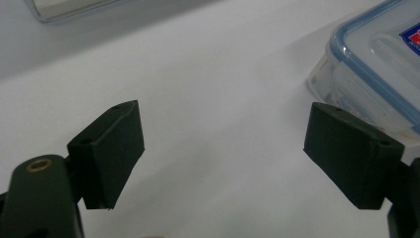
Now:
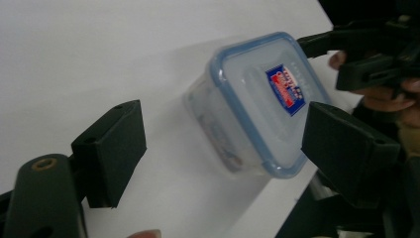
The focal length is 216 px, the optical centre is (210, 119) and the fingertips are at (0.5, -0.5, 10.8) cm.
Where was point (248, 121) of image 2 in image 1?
[385, 86]
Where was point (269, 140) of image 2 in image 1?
[419, 102]
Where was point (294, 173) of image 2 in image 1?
out of view
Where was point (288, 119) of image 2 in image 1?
out of view
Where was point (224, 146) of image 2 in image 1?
[359, 120]
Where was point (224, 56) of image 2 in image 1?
[344, 31]
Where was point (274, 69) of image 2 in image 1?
[412, 29]
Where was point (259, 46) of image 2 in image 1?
[385, 10]
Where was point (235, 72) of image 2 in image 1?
[360, 44]
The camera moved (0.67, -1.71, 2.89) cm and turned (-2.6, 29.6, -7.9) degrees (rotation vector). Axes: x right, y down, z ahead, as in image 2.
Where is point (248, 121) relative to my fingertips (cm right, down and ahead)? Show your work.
Match in image 1: (385, 86)
Lens distortion: small
Without the rotation = (385, 86) rotated by (2.6, -29.6, 7.9) degrees = (249, 97)
Disparity in y = 97 - 121 = -24 px
Pixels from centre = 97 - 119 = -22 px
Depth = (focal length × move down - pixels from centre × move ahead) / disparity = (216 × (-1.71) - (-22) × 2.89) / (-24) = (-369.36 - (-63.58)) / (-24) = -305.78 / (-24) = 12.7 cm
Right of the camera = (x - centre x) × depth / focal length = (248 - 210) × 12.7 / 216 = 2.2 cm
Down from the camera = (y - centre y) × depth / focal length = (121 - 119) × 12.7 / 216 = 0.1 cm
Offset = (right, down, depth) - fingertips = (2.2, 0.1, 12.7) - (0.5, -0.5, 10.8) = (1.7, 0.6, 1.9) cm
If I closed now, would that point be between the fingertips? no
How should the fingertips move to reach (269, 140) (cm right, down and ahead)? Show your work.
Match in image 1: (419, 102)
Lens distortion: small
Without the rotation = (419, 102) rotated by (2.6, -29.6, 7.9) degrees = (267, 113)
Disparity in y = 113 - 140 = -27 px
Pixels from centre = 113 - 119 = -6 px
Depth = (focal length × move down - pixels from centre × move ahead) / disparity = (216 × (-1.71) - (-6) × 2.89) / (-27) = (-369.36 - (-17.34)) / (-27) = -352.02 / (-27) = 13.0 cm
Right of the camera = (x - centre x) × depth / focal length = (269 - 210) × 13.0 / 216 = 3.6 cm
Down from the camera = (y - centre y) × depth / focal length = (140 - 119) × 13.0 / 216 = 1.3 cm
Offset = (right, down, depth) - fingertips = (3.6, 1.3, 13.0) - (0.5, -0.5, 10.8) = (3.1, 1.8, 2.2) cm
If I closed now, would that point be between the fingertips? no
